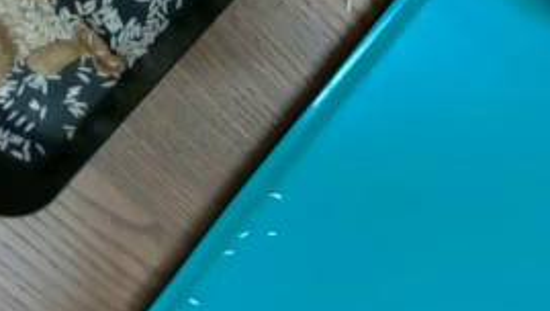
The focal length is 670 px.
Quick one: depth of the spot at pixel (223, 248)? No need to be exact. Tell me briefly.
The spot at pixel (223, 248) sits about 34 cm away.
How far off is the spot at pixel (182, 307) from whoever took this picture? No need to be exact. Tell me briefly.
About 35 cm.
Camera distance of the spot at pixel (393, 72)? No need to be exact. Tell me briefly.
About 32 cm.
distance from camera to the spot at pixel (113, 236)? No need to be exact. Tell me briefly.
It's roughly 33 cm from the lens.
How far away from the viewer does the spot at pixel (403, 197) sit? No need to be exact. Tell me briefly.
It's 34 cm away.
